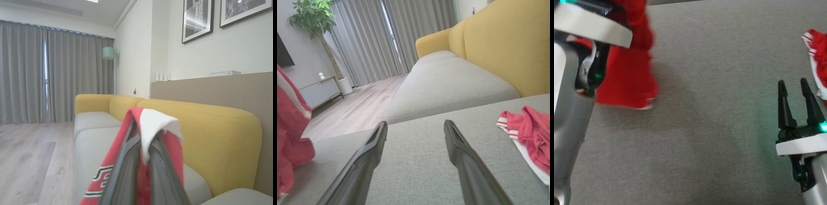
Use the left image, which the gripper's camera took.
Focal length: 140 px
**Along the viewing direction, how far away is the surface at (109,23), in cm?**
323.9

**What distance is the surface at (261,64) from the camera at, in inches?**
38.2

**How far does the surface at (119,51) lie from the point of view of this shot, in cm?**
316.1

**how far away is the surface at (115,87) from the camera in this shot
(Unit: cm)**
343.9

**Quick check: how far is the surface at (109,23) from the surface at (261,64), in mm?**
3136

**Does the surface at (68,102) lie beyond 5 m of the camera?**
No.

